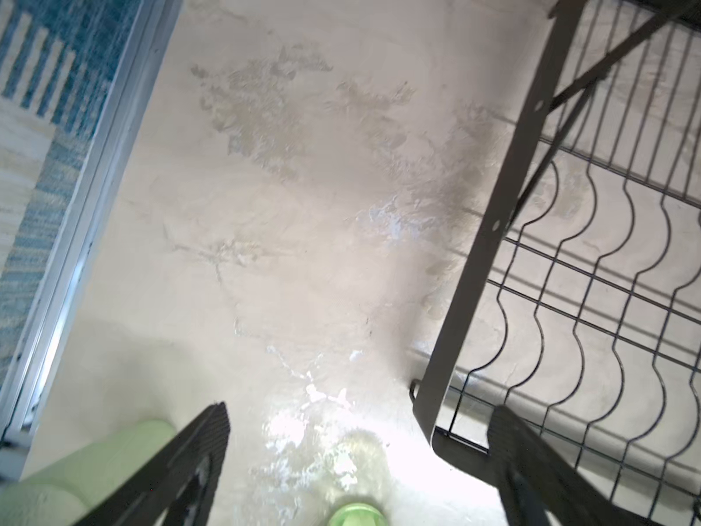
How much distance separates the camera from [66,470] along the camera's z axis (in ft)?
0.60

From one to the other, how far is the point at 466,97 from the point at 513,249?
0.470 ft

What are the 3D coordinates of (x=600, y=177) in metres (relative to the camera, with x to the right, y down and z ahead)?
(0.229, -0.074, 0.262)

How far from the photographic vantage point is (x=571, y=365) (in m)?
0.26

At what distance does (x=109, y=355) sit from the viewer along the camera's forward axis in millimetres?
272

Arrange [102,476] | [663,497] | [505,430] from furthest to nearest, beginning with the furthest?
1. [663,497]
2. [102,476]
3. [505,430]

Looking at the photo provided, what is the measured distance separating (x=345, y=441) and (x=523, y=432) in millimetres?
219

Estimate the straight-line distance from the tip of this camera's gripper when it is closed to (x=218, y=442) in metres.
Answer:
0.04

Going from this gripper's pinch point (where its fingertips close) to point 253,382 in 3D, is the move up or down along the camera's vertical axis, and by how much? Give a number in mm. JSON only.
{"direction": "down", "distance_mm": 52}

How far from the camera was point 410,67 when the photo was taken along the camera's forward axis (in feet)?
0.92

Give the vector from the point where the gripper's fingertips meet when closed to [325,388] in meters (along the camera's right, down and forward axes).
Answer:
(-0.024, 0.057, 0.174)

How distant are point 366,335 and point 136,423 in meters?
0.21

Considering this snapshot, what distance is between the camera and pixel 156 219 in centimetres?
27.7

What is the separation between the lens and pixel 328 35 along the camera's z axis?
11.15 inches

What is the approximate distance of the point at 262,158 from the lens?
27.9 cm

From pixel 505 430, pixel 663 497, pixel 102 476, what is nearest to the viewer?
pixel 505 430

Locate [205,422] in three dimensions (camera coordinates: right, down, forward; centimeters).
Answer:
(-4.0, 4.1, 8.3)

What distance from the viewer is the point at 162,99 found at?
0.28 metres

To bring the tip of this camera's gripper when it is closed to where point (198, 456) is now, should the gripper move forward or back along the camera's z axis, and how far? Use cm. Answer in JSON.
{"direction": "back", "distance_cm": 2.1}

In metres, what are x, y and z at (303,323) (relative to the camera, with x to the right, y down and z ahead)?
(-0.043, 0.051, 0.272)

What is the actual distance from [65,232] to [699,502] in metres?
0.65

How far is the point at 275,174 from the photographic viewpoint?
27.8 cm

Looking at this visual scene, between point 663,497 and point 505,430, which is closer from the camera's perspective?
point 505,430

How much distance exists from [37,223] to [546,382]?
0.51m

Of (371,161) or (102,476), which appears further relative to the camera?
(371,161)

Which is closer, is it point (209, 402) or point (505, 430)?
point (505, 430)

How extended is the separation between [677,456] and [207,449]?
385 mm
